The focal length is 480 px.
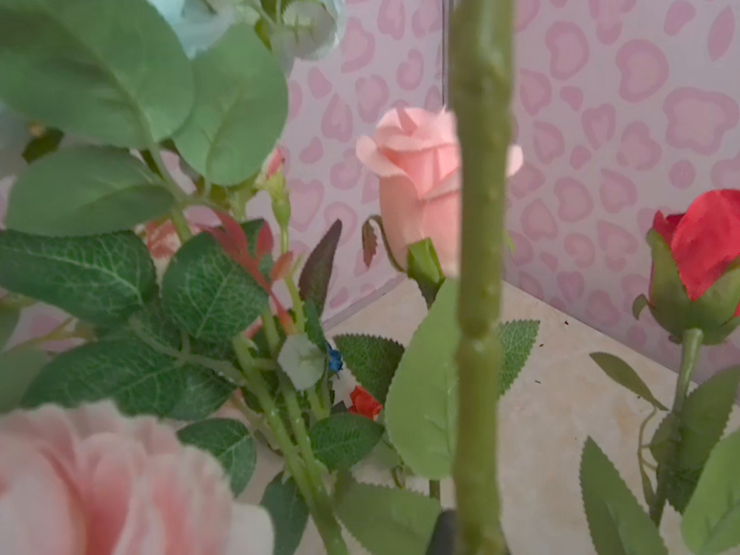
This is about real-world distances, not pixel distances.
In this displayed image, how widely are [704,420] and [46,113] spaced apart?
0.716ft

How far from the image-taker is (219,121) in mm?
137

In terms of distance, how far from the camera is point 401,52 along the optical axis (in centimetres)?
69.8

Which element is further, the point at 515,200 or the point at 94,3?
the point at 515,200

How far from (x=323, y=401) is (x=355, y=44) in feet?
1.883

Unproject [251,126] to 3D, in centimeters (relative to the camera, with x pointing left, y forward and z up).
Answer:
(3.2, 14.1, 4.0)

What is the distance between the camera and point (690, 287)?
17.6 centimetres

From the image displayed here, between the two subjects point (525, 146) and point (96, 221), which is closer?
point (96, 221)

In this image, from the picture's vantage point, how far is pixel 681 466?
0.536 ft

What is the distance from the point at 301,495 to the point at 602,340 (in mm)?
618

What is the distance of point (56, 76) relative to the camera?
0.380ft

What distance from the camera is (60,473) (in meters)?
0.085

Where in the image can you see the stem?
(483,173)

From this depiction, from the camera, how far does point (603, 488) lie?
0.497 feet

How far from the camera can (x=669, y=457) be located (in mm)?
168

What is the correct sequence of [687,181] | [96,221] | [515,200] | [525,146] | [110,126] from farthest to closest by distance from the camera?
1. [515,200]
2. [525,146]
3. [687,181]
4. [96,221]
5. [110,126]

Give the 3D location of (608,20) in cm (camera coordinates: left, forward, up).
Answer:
(-30.7, 55.8, 31.2)

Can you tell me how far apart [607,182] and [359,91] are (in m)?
0.381
